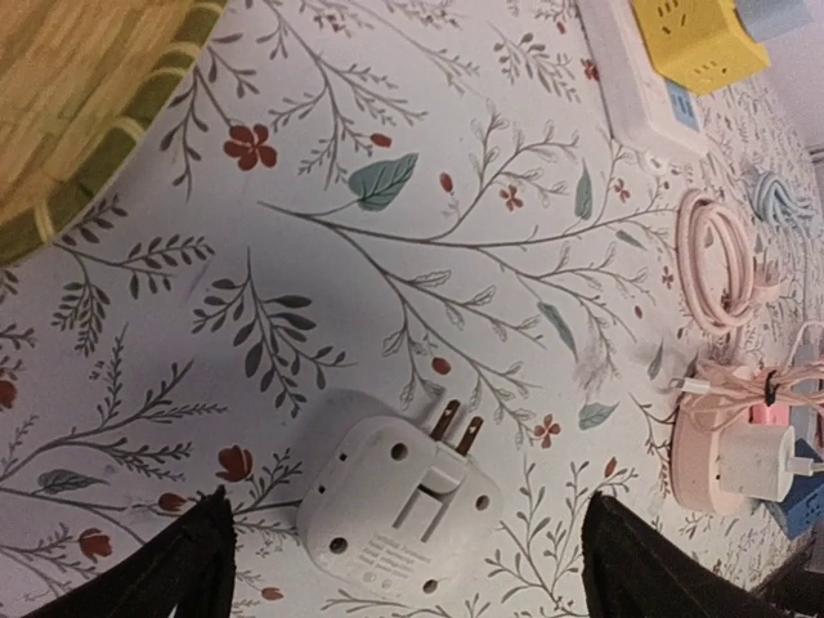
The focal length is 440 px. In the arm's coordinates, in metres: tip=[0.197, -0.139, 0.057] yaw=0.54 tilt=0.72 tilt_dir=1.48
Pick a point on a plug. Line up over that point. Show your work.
Plug: pixel (399, 514)
Going straight down, the gripper lands at: (356, 486)
Offset right in the picture ≈ 0.014 m
Offset up in the picture ≈ -0.011 m
Picture right, in the arm's axes = (cos(yaw), sin(yaw)) = (cos(0.54), sin(0.54)) = (0.858, 0.514)
Picture up, in the arm's axes = (-sin(yaw), cos(yaw)) = (-0.514, 0.858)
Move = offset right · picture right + offset up · picture up = 0.014 · (0.858, 0.514) + (-0.011) · (-0.514, 0.858) = (0.018, -0.002) m
Target = tip + move = (0.197, -0.139) + (0.018, -0.002) = (0.215, -0.141) m
Distance to move = √(0.018² + (-0.002)²) = 0.018 m
Lined up before moving (within 0.02 m)? 0.018 < 0.02, so yes
